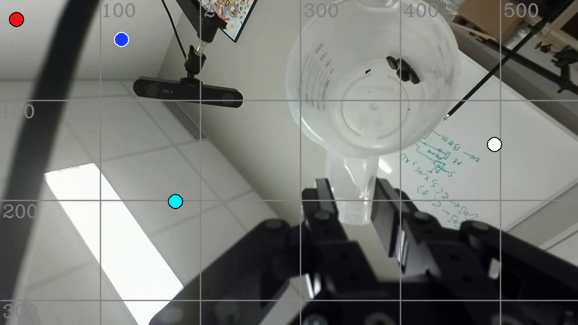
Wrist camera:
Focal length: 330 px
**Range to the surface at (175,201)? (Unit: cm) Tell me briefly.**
Close to 241 cm.

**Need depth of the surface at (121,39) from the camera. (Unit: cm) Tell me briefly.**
About 276 cm from the camera.

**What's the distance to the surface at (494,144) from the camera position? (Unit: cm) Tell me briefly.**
Approximately 195 cm.

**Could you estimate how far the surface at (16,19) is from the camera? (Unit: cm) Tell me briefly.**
That's 217 cm.

